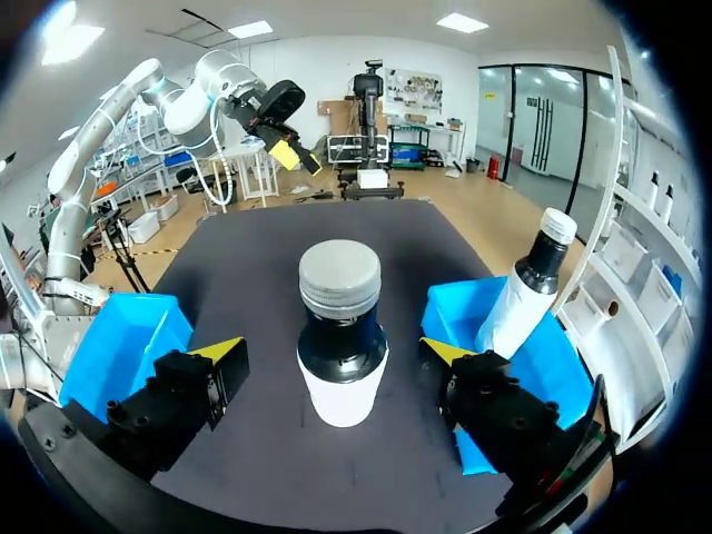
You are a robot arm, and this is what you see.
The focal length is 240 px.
<question>How far should the jaws open to grab the grey cap at column 339, row 269?
A) 1.9 cm
B) 3.6 cm
C) 13.1 cm
D) 6.9 cm</question>
<answer>B) 3.6 cm</answer>
<question>What's the z-distance of the grey cap at column 339, row 269 from the camera?
A) 10.7 cm
B) 6.7 cm</question>
<answer>A) 10.7 cm</answer>
